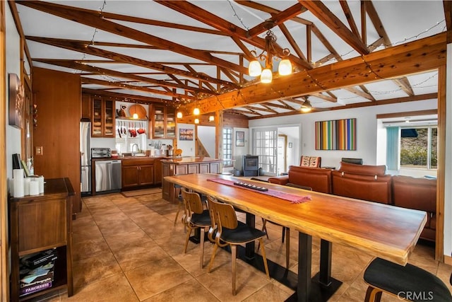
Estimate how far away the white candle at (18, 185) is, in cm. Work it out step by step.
Edges: (18, 168), (18, 197)
True span ~ 23.0 cm
Span in pixels = 197 - 168 = 29 px
Focal length ~ 220 px
Distance = focal length * true span / span in pixels = 220 * 23.0 / 29 = 174.5 cm
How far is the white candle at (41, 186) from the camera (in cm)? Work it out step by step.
Edges: (40, 175), (42, 194)
True span ~ 16.2 cm
Span in pixels = sqrt((42 - 40)**2 + (194 - 175)**2) = 19 px
Distance = focal length * true span / span in pixels = 220 * 16.2 / 19 = 187.6 cm
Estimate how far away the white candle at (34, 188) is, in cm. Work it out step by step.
Edges: (34, 180), (34, 195)
True span ~ 12.8 cm
Span in pixels = 195 - 180 = 15 px
Distance = focal length * true span / span in pixels = 220 * 12.8 / 15 = 187.7 cm
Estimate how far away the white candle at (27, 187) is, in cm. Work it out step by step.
Edges: (27, 177), (27, 195)
True span ~ 15.3 cm
Span in pixels = 195 - 177 = 18 px
Distance = focal length * true span / span in pixels = 220 * 15.3 / 18 = 187.0 cm
